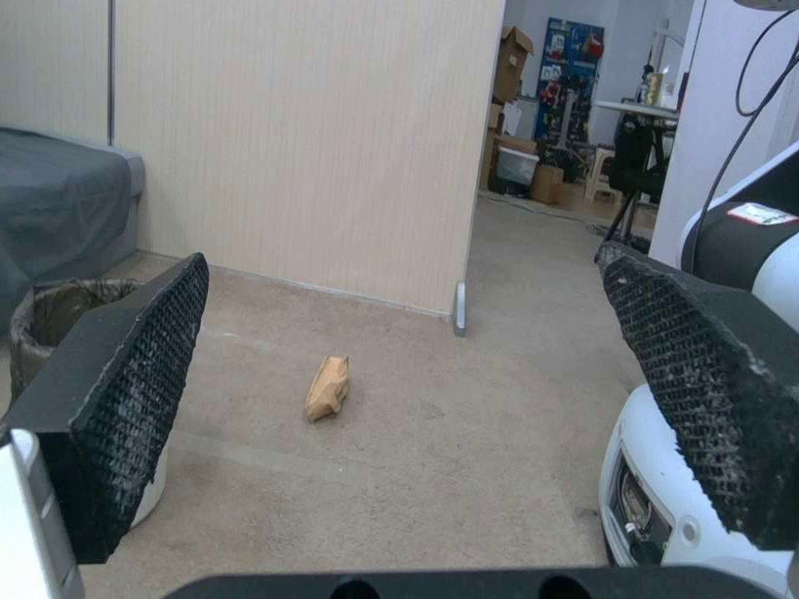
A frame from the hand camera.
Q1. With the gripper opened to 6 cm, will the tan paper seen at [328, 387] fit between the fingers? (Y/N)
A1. N

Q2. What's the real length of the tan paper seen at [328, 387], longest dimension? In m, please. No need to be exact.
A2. 0.16 m

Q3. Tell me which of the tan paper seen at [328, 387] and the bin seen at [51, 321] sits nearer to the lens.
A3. the bin

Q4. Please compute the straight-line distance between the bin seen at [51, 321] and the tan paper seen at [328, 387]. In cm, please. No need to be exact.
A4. 56 cm

